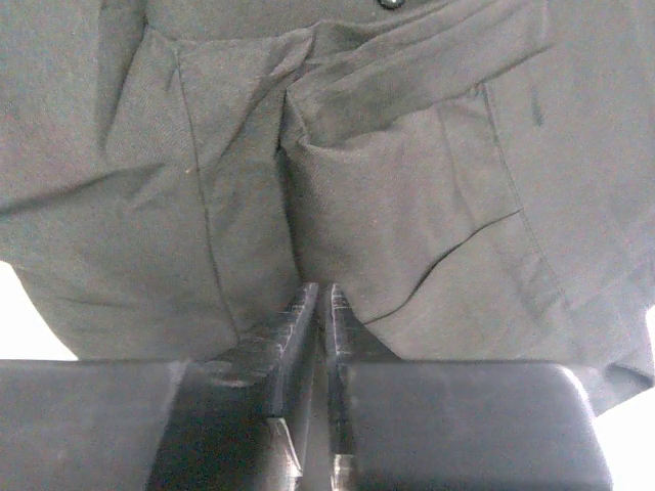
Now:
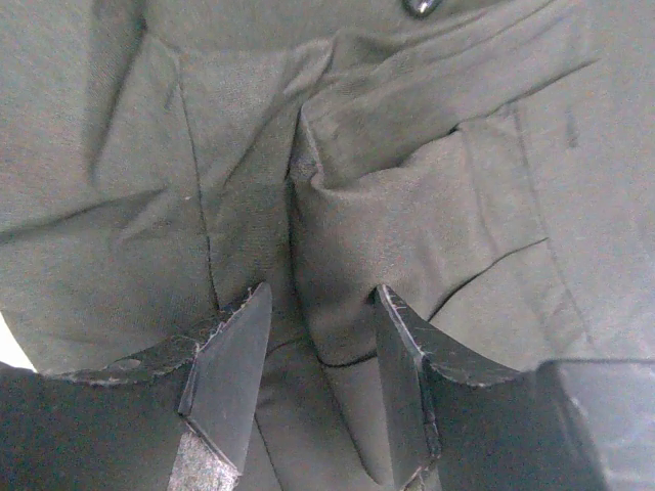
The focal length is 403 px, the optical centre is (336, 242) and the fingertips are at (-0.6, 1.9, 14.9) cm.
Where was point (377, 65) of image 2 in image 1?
[354, 50]
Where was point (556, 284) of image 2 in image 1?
[531, 253]
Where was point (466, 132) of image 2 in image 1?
[439, 110]
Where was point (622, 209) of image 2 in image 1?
[590, 182]
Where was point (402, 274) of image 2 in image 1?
[389, 243]
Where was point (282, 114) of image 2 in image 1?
[270, 96]
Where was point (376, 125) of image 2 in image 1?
[355, 106]
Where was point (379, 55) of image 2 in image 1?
[356, 41]
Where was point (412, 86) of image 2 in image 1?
[388, 69]
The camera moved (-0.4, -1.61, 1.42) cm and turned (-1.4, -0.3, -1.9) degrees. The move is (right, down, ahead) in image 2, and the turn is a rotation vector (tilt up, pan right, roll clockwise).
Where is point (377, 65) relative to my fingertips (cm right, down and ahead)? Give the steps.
In image 1: (354, 50)
Lens distortion: small
Corrected for the turn = (354, 50) rotated by (1.4, 0.3, 1.9) degrees = (363, 38)
Parallax in y = 38 - 65 = -27 px
Pixels from centre = 38 - 242 = -204 px
Depth = (focal length * move down - pixels from centre * move ahead) / parallax = (403 * (-1.61) - (-204) * 1.42) / (-27) = (-648.83 - (-289.68)) / (-27) = -359.15 / (-27) = 13.3 cm
Right of the camera = (x - centre x) * depth / focal length = (377 - 336) * 13.3 / 403 = 1.4 cm
Down from the camera = (y - centre y) * depth / focal length = (65 - 242) * 13.3 / 403 = -5.8 cm
From the fingertips = (right, down, depth) - fingertips = (1.4, -5.8, 13.3) - (-0.6, 1.9, 14.9) = (2.0, -7.7, -1.6) cm
If I closed now, would that point be between the fingertips? no
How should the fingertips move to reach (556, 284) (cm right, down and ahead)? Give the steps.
In image 1: (531, 253)
Lens distortion: small
Corrected for the turn = (531, 253) rotated by (1.4, 0.3, 1.9) degrees = (533, 250)
Parallax in y = 250 - 284 = -34 px
Pixels from centre = 250 - 242 = 8 px
Depth = (focal length * move down - pixels from centre * move ahead) / parallax = (403 * (-1.61) - 8 * 1.42) / (-34) = (-648.83 - 11.36) / (-34) = -660.19 / (-34) = 19.4 cm
Right of the camera = (x - centre x) * depth / focal length = (556 - 336) * 19.4 / 403 = 10.6 cm
Down from the camera = (y - centre y) * depth / focal length = (284 - 242) * 19.4 / 403 = 2.0 cm
From the fingertips = (right, down, depth) - fingertips = (10.6, 2.0, 19.4) - (-0.6, 1.9, 14.9) = (11.2, 0.1, 4.5) cm
If I closed now, would that point be between the fingertips? no
